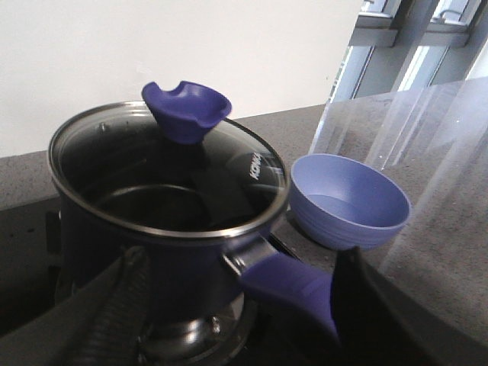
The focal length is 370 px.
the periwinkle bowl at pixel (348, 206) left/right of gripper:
right
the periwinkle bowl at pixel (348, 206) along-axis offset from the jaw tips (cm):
36.4
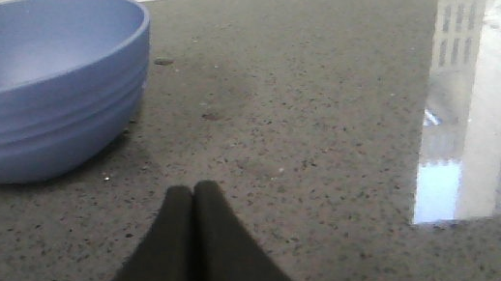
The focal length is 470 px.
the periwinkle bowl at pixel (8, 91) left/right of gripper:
left
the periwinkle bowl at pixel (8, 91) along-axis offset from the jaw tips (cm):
7.9
